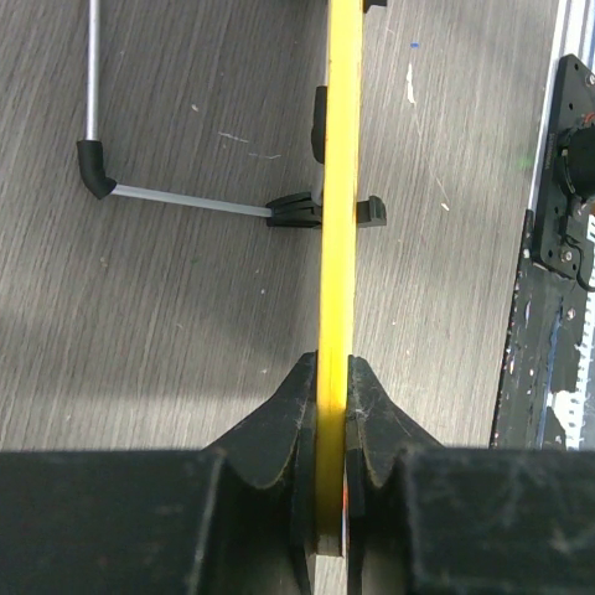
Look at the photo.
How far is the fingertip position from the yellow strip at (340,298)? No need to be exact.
Around 5 cm, I'd say.
